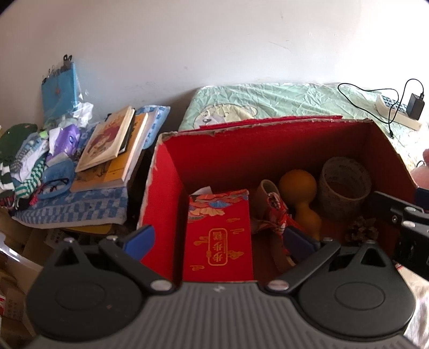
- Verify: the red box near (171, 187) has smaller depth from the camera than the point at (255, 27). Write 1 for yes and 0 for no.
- 1
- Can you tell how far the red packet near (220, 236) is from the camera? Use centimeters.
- ~22.8 centimeters.
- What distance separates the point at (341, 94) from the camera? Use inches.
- ~18.9 inches.
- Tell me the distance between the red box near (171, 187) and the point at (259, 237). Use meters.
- ~0.134 meters.
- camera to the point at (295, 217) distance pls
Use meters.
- ~0.249 meters.
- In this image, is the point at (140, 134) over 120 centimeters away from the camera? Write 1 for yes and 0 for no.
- 0
